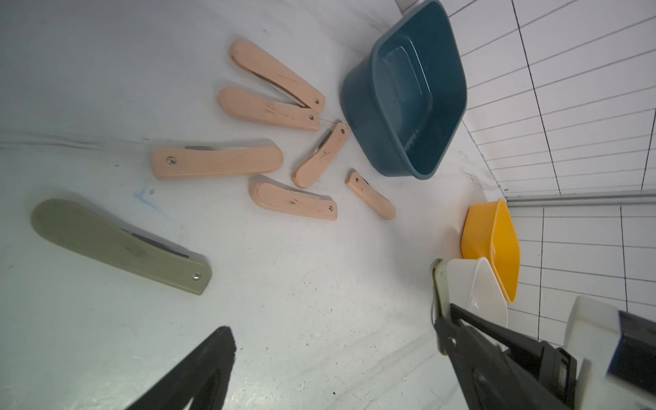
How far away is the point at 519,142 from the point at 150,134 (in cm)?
73.7

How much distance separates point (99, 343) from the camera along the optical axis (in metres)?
0.145

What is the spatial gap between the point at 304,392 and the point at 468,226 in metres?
0.453

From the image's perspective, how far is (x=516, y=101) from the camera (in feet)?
1.627

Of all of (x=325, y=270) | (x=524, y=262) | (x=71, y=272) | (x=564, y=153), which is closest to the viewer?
(x=71, y=272)

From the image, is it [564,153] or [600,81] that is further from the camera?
[564,153]

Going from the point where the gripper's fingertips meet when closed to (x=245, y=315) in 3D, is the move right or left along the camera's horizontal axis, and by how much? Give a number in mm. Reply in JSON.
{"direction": "left", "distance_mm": 84}

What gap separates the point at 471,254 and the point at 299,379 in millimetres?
417

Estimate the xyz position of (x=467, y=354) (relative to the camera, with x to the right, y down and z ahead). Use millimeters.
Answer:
(47, 51, 85)

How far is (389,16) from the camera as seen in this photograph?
35.8cm

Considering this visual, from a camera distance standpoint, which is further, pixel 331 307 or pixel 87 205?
pixel 331 307

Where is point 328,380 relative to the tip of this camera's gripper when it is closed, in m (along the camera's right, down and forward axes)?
(-0.013, 0.138, 0.170)

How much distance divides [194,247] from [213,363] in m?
0.123

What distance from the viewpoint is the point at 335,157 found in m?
0.279

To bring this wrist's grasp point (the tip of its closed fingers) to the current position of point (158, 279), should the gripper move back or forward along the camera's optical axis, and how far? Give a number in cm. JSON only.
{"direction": "forward", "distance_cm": 6.4}

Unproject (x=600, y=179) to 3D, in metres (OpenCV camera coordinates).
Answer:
(0.691, -0.066, 0.610)

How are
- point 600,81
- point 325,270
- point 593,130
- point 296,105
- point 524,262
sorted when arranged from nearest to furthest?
point 296,105 < point 325,270 < point 600,81 < point 593,130 < point 524,262

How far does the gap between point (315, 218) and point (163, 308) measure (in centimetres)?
14.7

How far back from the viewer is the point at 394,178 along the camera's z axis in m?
0.361

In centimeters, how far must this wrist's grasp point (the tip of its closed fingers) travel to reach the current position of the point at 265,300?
14.5

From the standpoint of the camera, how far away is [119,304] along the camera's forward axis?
0.498 ft

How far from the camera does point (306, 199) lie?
0.240 meters

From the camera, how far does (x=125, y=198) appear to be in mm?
155

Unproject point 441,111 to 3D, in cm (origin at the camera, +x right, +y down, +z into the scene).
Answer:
(18.2, -15.9, 41.3)

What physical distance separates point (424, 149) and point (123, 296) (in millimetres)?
371

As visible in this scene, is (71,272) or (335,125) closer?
(71,272)

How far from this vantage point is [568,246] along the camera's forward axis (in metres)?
0.691
